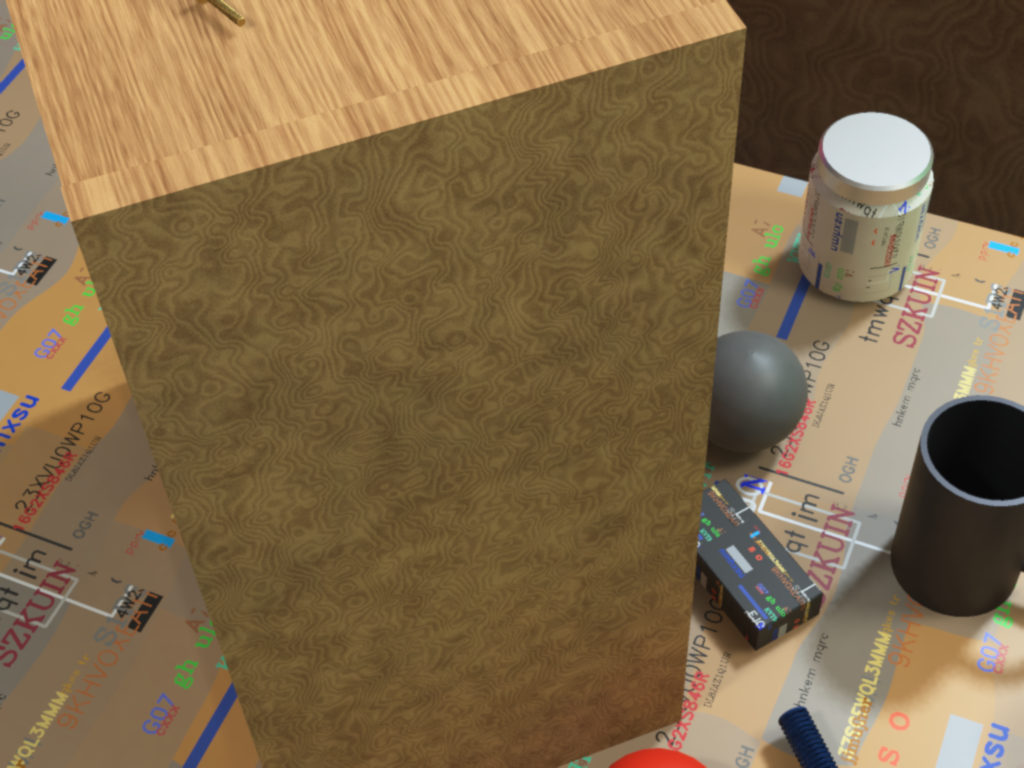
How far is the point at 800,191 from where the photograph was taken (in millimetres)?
1040

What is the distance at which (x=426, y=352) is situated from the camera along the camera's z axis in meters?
0.53

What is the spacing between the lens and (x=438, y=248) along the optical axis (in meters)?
0.50

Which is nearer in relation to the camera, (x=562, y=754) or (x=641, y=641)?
(x=641, y=641)

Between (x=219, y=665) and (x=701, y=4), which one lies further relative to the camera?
(x=219, y=665)

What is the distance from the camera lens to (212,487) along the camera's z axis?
0.54m

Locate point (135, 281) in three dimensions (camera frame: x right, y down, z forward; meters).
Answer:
(-0.106, -0.029, 0.461)

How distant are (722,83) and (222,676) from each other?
0.47 meters

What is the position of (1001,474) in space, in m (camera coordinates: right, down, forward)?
(0.251, 0.046, 0.841)

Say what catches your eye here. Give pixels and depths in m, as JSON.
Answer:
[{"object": "jar", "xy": [866, 207], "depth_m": 0.918}]

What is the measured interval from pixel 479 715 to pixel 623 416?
197 millimetres

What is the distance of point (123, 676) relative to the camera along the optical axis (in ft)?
2.76

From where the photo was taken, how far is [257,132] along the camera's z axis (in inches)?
17.96

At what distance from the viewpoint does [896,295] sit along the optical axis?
0.98 m

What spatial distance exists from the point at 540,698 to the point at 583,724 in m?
0.05

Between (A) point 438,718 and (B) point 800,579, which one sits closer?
(A) point 438,718

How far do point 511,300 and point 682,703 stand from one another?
33.8 cm

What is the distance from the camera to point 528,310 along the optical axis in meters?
0.54
